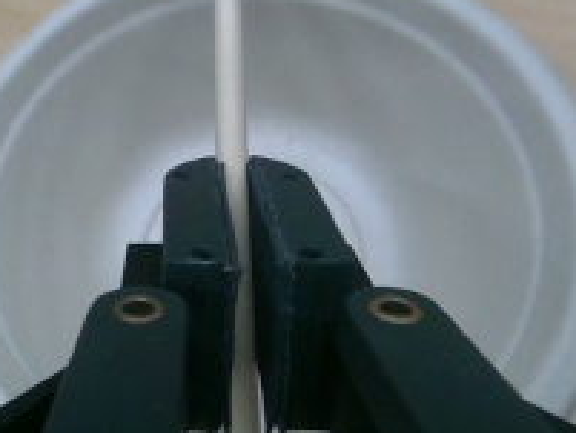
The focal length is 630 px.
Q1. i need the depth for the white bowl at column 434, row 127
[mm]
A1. ~156 millimeters

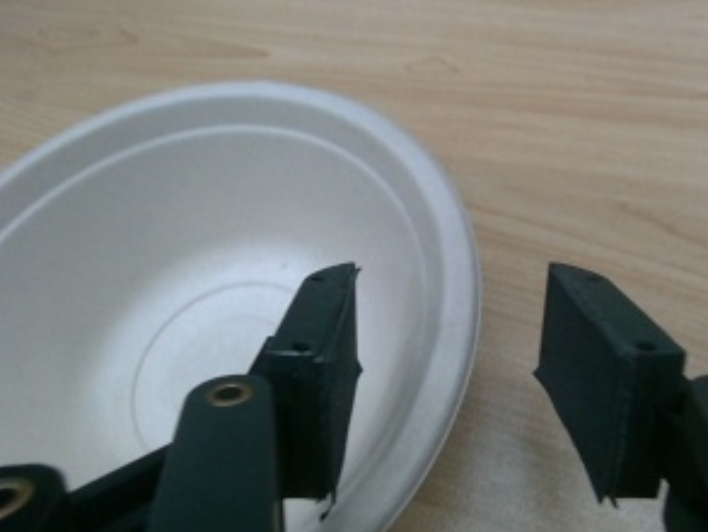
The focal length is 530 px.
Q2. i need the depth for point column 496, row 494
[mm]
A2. ~122 millimeters

